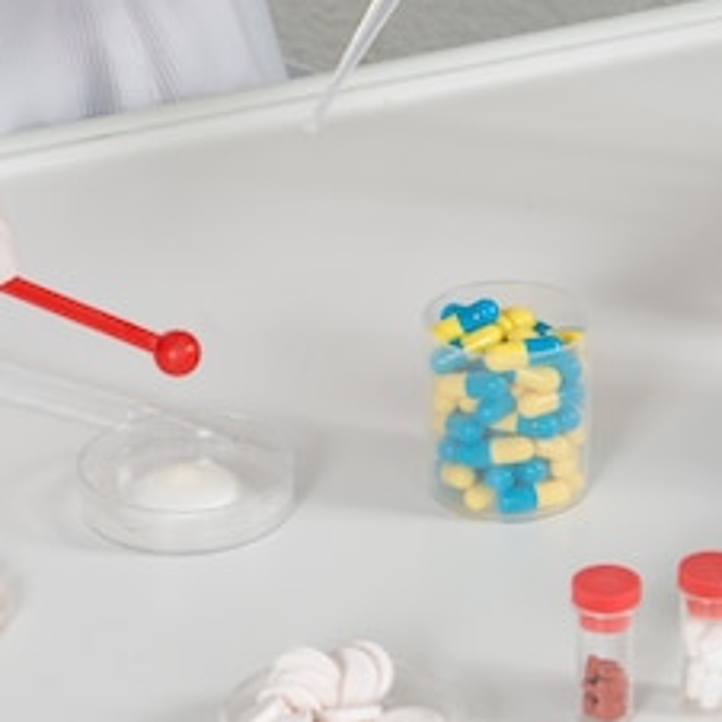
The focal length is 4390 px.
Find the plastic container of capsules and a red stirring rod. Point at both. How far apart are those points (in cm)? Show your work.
Plastic container of capsules: pixel (509, 400), depth ~ 120.0 cm
Red stirring rod: pixel (119, 330), depth ~ 126.1 cm
Difference across the image ~ 10.8 cm
Depth difference = 126.1 - 120.0 = 6.1 cm
Straight-line distance = sqrt(difference across the image**2 + depth difference**2) = sqrt(10.8**2 + 6.1**2) = 12.4 cm
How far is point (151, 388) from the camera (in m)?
1.29
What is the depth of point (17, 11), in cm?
152.4
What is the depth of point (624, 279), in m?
1.34
